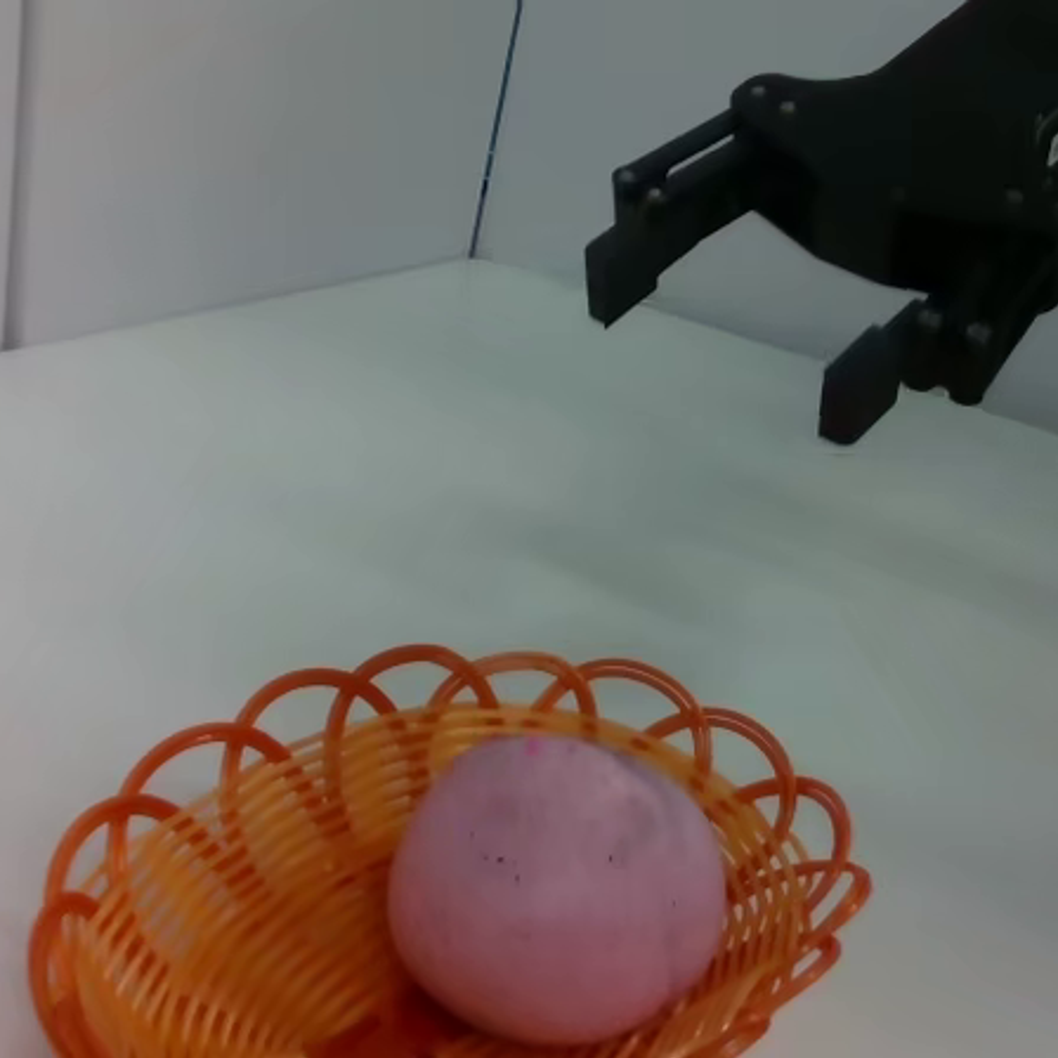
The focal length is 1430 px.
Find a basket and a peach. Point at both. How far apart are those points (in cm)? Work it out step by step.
Basket: at (164, 943), depth ≈ 25.0 cm
Peach: at (556, 889), depth ≈ 24.7 cm
Offset in the image plane ≈ 6.8 cm
Depth offset = 25.0 - 24.7 = 0.3 cm
Straight-line distance = √(offset in the image plane² + depth offset²) = √(6.8² + 0.3²) = 6.8 cm
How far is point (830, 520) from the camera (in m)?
0.572
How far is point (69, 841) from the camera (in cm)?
23.7
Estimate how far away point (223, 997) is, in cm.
25.2
